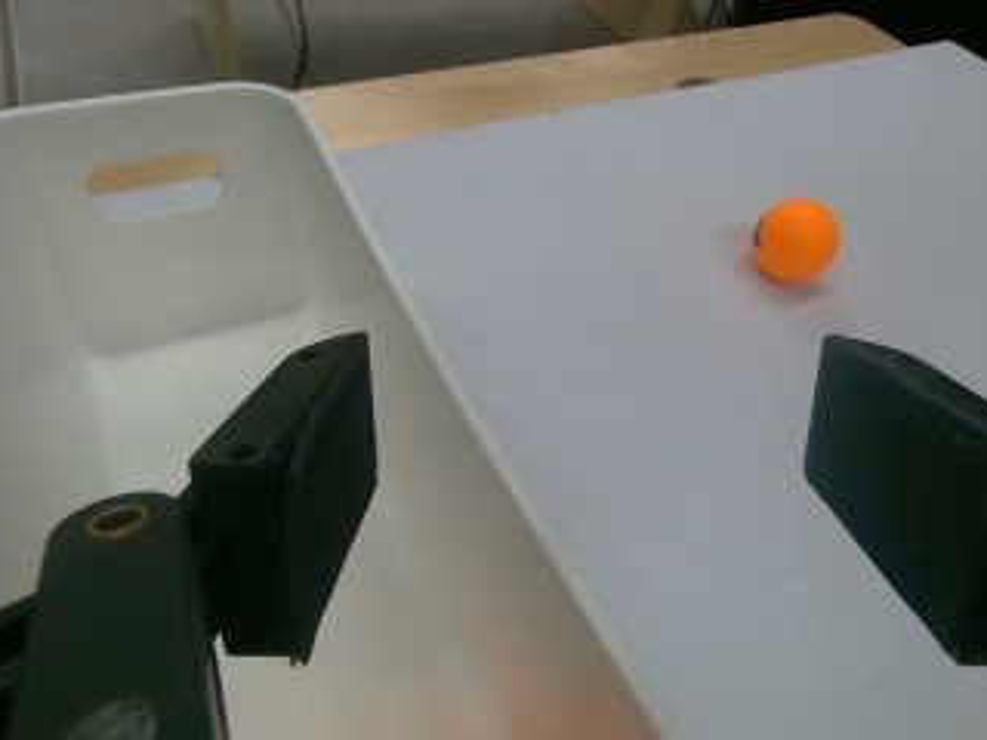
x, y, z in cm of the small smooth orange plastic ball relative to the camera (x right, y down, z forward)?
(13.3, -6.2, 31.7)
